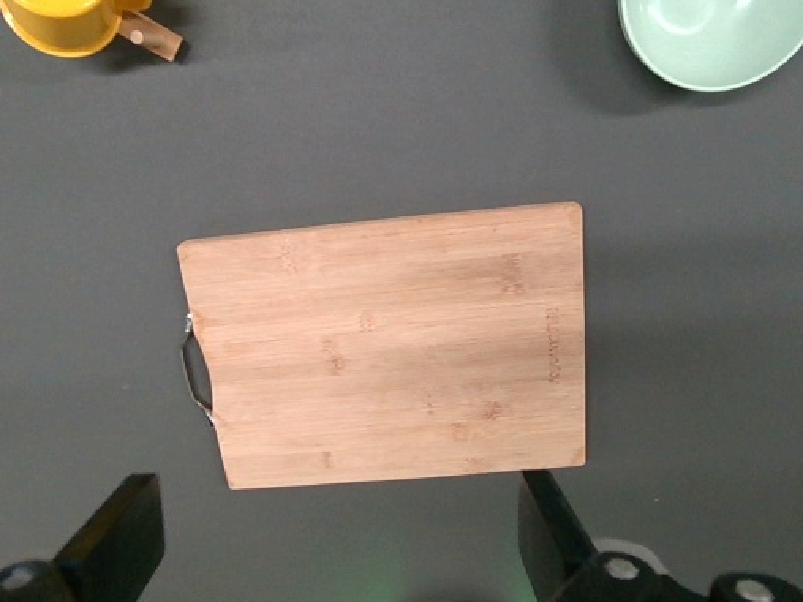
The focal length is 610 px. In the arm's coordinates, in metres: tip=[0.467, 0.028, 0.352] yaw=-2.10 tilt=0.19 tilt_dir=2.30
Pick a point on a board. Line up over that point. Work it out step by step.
Board: pixel (384, 345)
Going straight down, the gripper lands at: (392, 244)
Gap right in the image ≈ -0.007 m
Gap up in the image ≈ -0.089 m
Image right, in the arm's axes = (cos(yaw), sin(yaw)) = (cos(-2.10), sin(-2.10)) = (-0.505, -0.863)
Image up, in the arm's axes = (-sin(yaw), cos(yaw)) = (0.863, -0.505)
Move = gap right × image right + gap up × image up = -0.007 × (-0.505, -0.863) + (-0.089) × (0.863, -0.505) = (-0.073, 0.051) m
New position = tip + move = (0.467, 0.028) + (-0.073, 0.051) = (0.394, 0.079) m
Distance to move = √((-0.073)² + 0.051²) = 0.089 m
Already lined up (within 0.02 m)? 0.089 ≥ 0.02, so no
